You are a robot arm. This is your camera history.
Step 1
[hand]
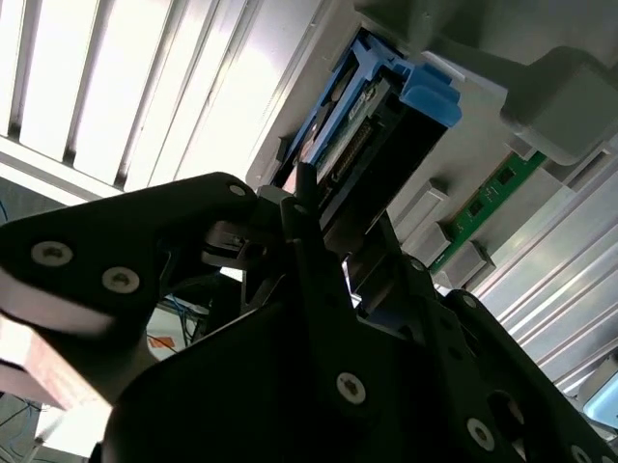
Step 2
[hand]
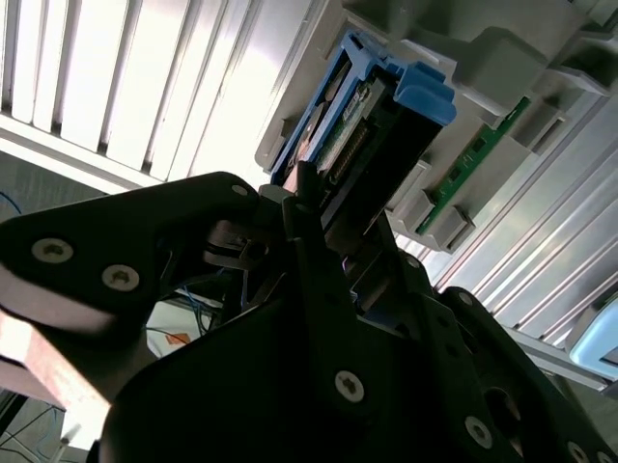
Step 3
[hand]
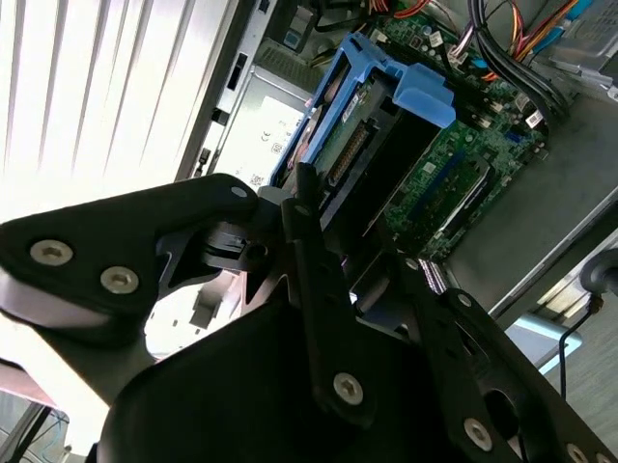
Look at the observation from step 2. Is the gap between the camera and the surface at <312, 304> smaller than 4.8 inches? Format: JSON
{"answer": true}
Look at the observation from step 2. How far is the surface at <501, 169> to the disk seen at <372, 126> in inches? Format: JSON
{"answer_in": 10.0}
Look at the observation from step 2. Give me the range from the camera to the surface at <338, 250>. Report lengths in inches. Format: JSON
{"answer_in": 5.3}
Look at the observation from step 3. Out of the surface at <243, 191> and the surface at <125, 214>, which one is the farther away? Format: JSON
{"answer": "surface at <243, 191>"}
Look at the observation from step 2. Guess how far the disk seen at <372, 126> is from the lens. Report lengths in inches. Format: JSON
{"answer_in": 4.9}
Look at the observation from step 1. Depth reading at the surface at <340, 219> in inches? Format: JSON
{"answer_in": 5.1}
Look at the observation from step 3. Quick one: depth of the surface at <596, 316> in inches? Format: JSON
{"answer_in": 70.6}
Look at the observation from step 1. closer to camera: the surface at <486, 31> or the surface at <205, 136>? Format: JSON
{"answer": "surface at <486, 31>"}
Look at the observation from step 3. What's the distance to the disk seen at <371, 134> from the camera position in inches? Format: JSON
{"answer_in": 5.1}
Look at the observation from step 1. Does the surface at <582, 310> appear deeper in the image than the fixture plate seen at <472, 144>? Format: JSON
{"answer": true}
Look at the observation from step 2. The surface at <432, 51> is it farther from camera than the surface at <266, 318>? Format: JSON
{"answer": true}
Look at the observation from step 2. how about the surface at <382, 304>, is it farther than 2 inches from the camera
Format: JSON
{"answer": true}
